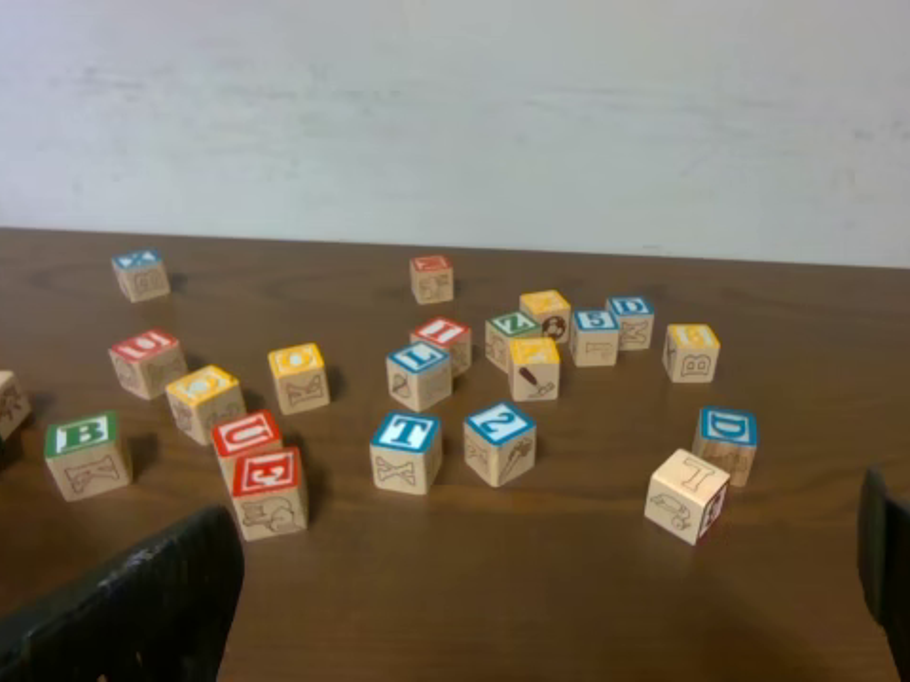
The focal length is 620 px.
(1) The green-edged block located at column 90, row 432 on the left side of the tool? Write 1 for yes and 0 for no.
Solution: 1
(2) The pale block located at column 689, row 484 on the left side of the tool? Write 1 for yes and 0 for no.
Solution: 0
(3) How much approach distance remains between the fingertips and the pale block located at column 689, row 484 (m)?
Solution: 0.177 m
(4) What advance is still needed to bring the fingertips level with the green-edged block located at column 90, row 432 (m)?
Solution: 0.192 m
